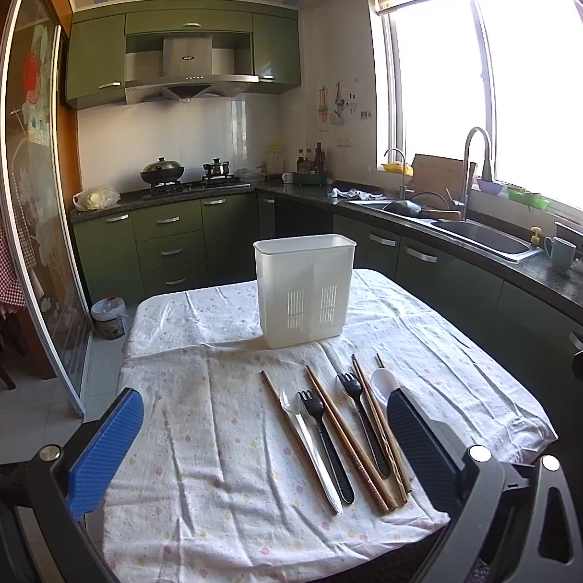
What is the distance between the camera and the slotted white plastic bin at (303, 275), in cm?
41.1
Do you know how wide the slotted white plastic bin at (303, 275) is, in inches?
5.5
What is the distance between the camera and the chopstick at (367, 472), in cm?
26.3
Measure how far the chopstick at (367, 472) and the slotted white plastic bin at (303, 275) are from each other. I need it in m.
0.270
